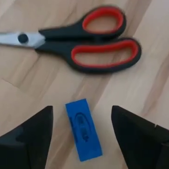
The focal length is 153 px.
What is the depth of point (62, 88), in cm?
14.4
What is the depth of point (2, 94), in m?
0.146
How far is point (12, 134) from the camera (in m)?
0.064
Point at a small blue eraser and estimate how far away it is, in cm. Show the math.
Location: (84, 130)
Edge pixels: (75, 100), (91, 158)
Size in pixels = √((91 − 75)² + (158 − 100)²) = 60 px
True size ≈ 4.8 cm
Distance = focal length × true size ÷ size in pixels = 153 × 4.8 ÷ 60 = 12.2 cm
